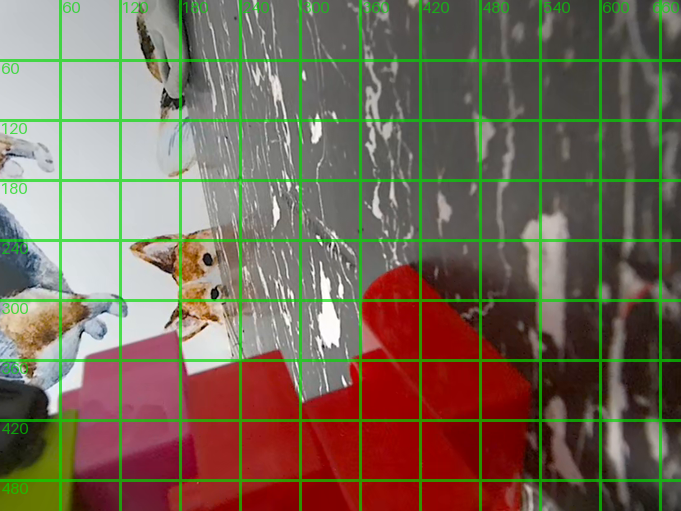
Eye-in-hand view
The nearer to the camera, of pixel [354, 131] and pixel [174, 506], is pixel [174, 506].
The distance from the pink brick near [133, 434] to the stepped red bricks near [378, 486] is 4.4 centimetres.
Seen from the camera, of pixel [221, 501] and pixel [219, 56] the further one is pixel [219, 56].
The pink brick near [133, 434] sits 9.8 centimetres from the camera.
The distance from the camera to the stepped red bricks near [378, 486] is 8.5 centimetres.
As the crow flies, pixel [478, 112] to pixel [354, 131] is 6.3 centimetres.
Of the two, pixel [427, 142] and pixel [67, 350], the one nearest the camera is pixel [427, 142].
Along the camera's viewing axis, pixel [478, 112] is 9.4 centimetres out.
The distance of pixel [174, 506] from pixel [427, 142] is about 7.7 centimetres.
